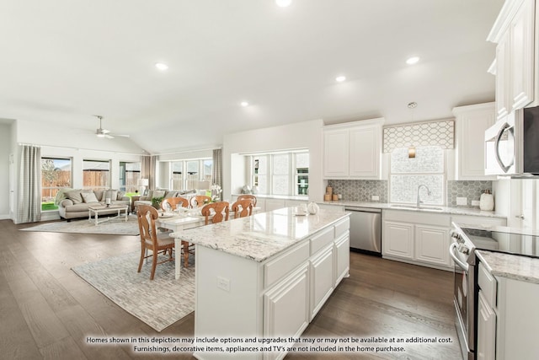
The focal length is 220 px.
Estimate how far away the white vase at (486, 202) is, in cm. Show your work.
Edges: (487, 190), (487, 211)
Physical size ≈ 32.5 cm
Size in the image = 211 - 190 = 21 px
Depth = focal length · physical size / size in the image = 220 · 32.5 / 21 = 340.5 cm
